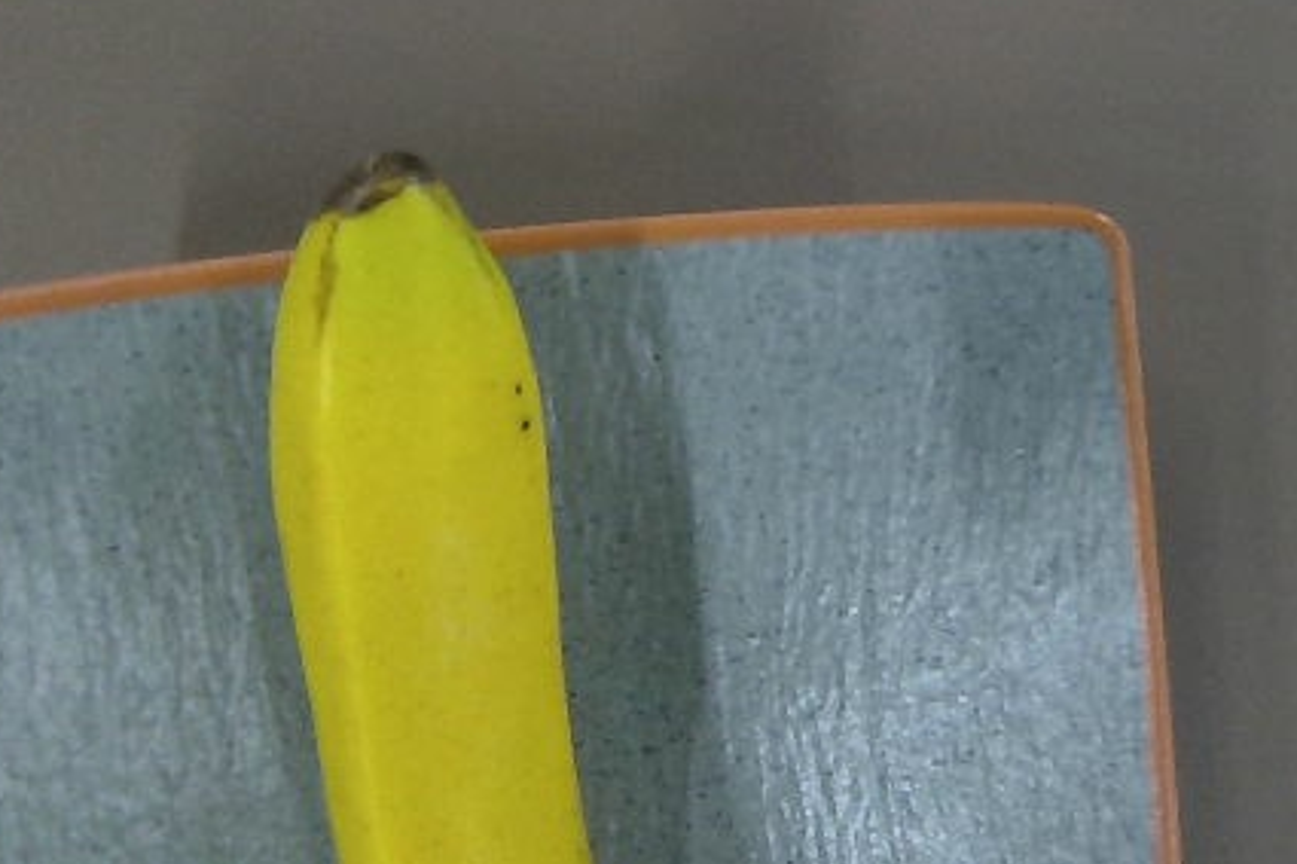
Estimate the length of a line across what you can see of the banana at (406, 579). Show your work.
True span ≈ 3.6 cm
Endpoints: (289, 596), (553, 560)
Span in pixels = sqrt((553 - 289)^2 + (596 - 560)^2) = 266 px
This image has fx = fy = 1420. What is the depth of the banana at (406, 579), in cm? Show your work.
Depth = focal length * true span / span in pixels = 1420 * 3.6 / 266 = 19.2 cm
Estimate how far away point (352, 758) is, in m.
0.197
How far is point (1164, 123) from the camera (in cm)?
29.8
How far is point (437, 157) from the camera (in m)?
0.269
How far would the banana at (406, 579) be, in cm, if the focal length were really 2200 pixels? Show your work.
Depth = focal length * true span / span in pixels = 2200 * 3.6 / 266 = 29.8 cm
